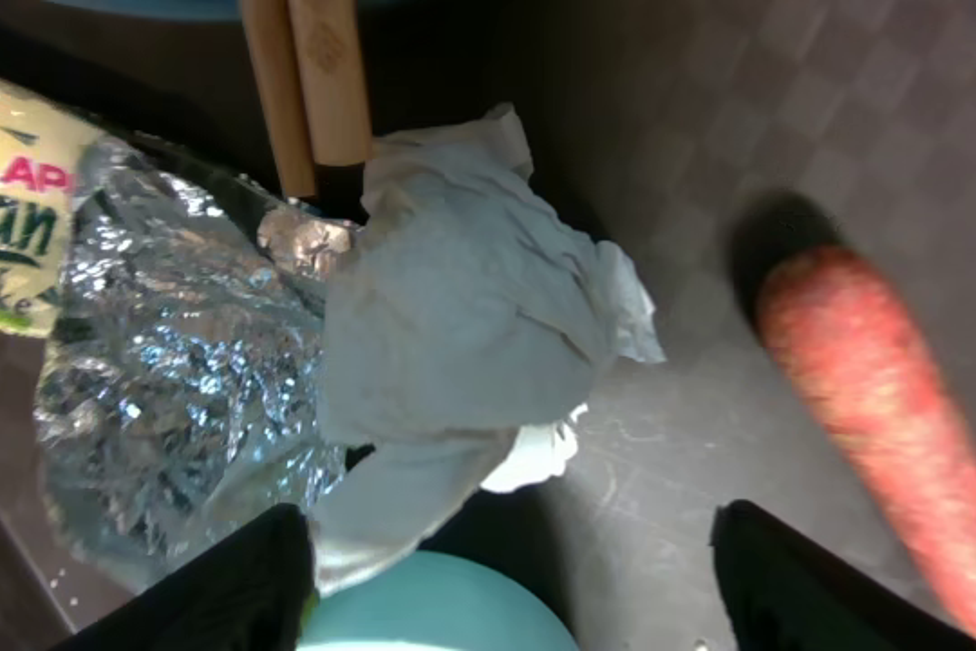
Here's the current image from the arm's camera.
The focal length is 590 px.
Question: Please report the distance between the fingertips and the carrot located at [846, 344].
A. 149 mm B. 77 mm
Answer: B.

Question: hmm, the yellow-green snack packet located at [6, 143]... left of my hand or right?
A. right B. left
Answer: B.

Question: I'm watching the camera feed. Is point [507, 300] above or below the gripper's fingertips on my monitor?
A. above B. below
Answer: A.

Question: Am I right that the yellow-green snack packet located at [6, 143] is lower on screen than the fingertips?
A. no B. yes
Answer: A.

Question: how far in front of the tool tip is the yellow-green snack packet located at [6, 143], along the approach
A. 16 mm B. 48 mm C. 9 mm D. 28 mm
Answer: B.

